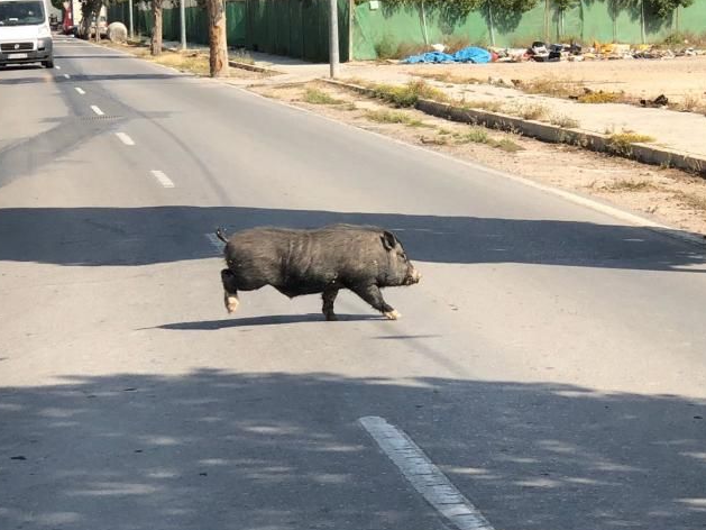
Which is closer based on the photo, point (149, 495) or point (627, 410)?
point (149, 495)

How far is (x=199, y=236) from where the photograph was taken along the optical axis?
1292 centimetres

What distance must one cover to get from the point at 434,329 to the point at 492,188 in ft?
24.5

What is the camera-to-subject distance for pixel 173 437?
6.65 m

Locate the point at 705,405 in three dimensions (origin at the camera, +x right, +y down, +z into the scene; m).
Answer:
(1.68, 0.67, 7.05)

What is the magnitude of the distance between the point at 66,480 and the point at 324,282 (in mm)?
2885

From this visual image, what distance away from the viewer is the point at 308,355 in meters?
8.28

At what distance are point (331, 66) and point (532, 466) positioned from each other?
3531 cm

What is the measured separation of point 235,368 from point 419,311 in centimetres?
191

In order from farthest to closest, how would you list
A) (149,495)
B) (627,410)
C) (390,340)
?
(390,340) > (627,410) > (149,495)

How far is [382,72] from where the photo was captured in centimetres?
4355

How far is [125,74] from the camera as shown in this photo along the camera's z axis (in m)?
46.1

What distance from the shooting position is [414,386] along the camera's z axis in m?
7.53

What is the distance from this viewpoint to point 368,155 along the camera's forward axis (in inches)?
789

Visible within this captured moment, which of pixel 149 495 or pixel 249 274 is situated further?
pixel 249 274

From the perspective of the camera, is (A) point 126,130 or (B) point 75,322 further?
(A) point 126,130

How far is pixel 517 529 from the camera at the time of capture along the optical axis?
5350 millimetres

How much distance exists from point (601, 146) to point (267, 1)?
43.7 metres

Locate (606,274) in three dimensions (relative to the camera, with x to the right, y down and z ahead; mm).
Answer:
(1856, 69, 10838)

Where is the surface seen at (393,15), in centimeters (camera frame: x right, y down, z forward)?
(152, -935, 5592)

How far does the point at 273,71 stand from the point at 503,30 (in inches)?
653

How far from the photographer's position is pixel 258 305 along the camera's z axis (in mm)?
9818

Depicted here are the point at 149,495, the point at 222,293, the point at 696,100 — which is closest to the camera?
the point at 149,495
